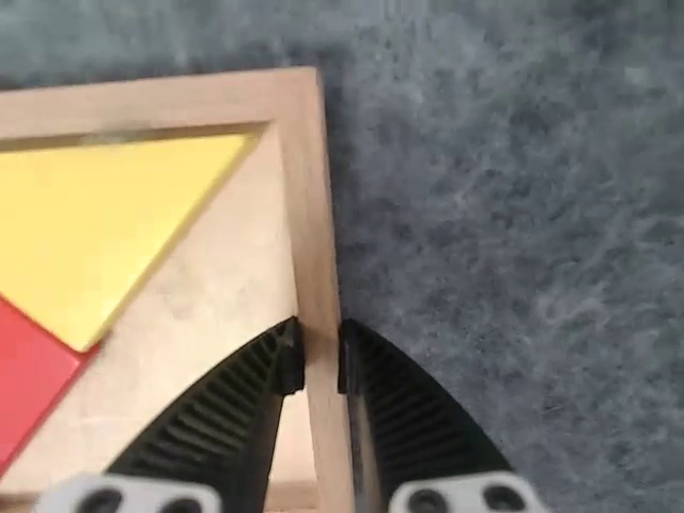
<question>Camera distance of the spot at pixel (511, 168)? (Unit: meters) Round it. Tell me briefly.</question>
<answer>Relative to the camera, the spot at pixel (511, 168) sits at a depth of 0.12 meters.</answer>
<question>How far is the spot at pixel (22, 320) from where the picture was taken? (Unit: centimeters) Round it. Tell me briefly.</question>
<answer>In camera coordinates, the spot at pixel (22, 320) has a depth of 12 centimeters.</answer>
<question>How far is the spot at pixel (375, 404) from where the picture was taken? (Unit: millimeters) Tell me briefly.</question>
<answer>The spot at pixel (375, 404) appears at a camera distance of 93 millimeters.</answer>
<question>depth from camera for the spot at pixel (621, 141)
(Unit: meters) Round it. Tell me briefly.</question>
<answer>The distance between the lens and the spot at pixel (621, 141) is 0.11 meters.</answer>
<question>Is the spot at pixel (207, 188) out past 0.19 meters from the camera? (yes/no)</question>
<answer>No.</answer>
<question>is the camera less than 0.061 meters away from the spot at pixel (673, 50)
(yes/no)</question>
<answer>No.</answer>
